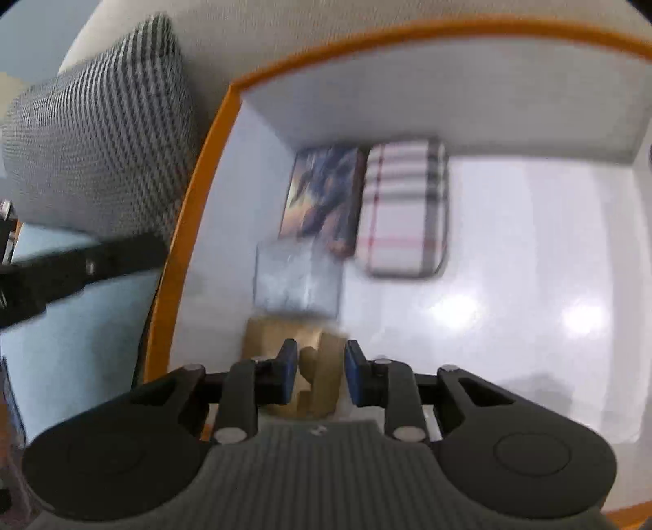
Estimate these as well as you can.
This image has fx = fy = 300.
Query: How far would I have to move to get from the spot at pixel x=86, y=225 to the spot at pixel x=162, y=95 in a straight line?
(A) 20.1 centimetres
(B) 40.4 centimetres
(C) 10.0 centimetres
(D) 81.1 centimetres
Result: A
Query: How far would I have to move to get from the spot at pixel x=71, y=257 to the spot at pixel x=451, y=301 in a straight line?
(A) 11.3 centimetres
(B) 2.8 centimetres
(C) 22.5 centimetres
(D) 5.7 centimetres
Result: C
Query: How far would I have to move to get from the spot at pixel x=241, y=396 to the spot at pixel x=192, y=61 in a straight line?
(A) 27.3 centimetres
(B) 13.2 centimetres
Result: A
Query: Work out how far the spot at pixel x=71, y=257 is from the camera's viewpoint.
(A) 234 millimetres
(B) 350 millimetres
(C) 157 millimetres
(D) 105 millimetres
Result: D
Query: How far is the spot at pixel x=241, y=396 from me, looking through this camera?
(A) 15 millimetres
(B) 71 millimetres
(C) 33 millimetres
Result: B
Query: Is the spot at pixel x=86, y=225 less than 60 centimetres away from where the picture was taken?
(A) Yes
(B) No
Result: A
